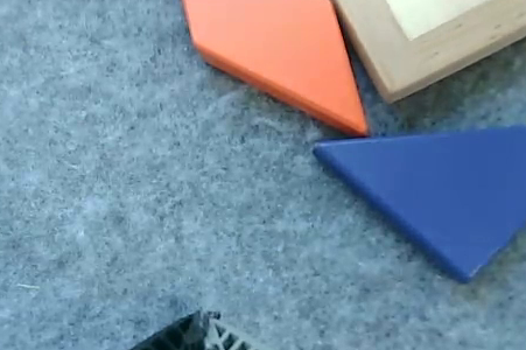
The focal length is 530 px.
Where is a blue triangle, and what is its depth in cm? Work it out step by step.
Pixel: (461, 193)
Opposite edges: (456, 135), (467, 280)
Size in the image = √((467 − 456)² + (280 − 135)²) = 145 px
Physical size ≈ 3.3 cm
Depth = focal length × physical size / size in the image = 530 × 3.3 / 145 = 12.1 cm
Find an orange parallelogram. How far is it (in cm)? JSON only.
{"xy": [266, 29], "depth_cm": 13.0}
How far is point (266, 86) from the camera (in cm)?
13.2
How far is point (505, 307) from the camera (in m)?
0.125
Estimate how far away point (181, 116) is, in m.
0.142
